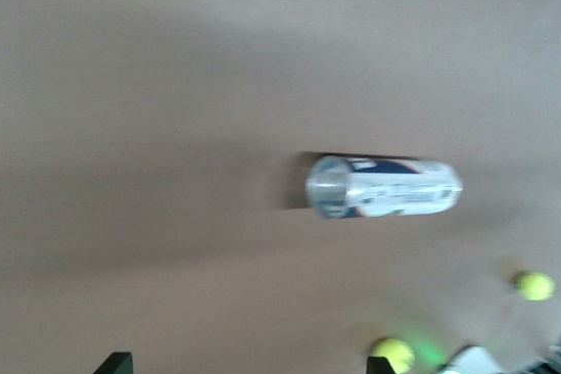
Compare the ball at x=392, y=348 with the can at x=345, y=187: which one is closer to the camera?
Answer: The can
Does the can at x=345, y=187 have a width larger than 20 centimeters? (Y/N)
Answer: N
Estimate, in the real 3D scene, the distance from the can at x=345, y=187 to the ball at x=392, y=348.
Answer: 440 millimeters
